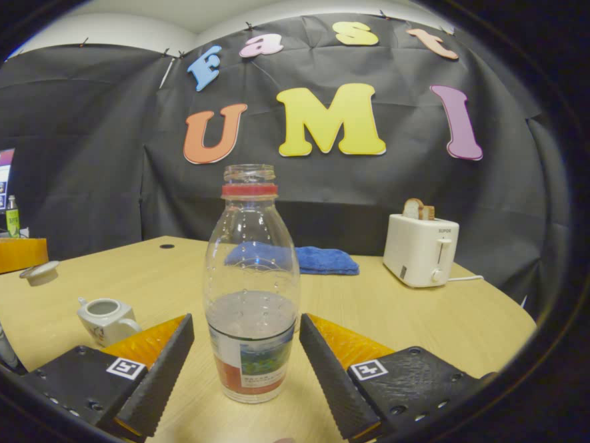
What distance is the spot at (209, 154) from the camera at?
I'd say 0.819 metres.
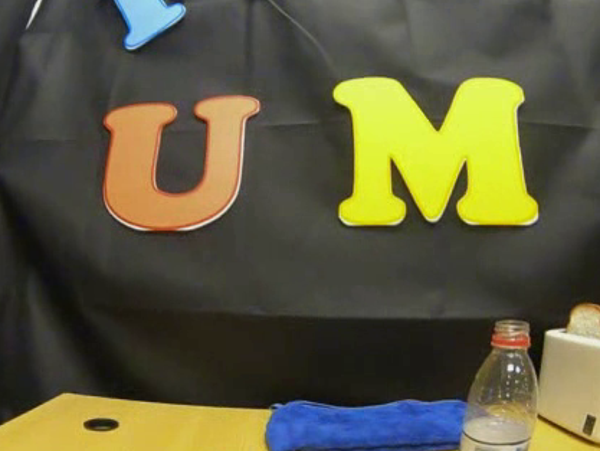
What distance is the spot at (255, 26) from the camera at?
I'd say 0.898 metres.
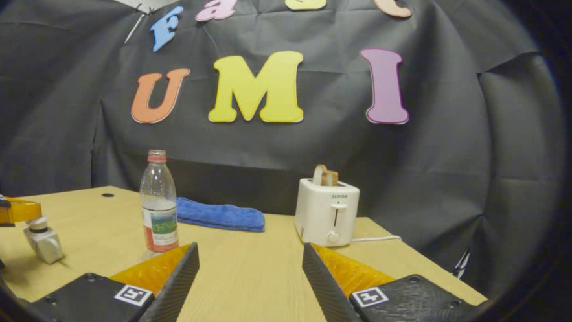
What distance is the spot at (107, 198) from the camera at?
I'd say 0.576 metres.
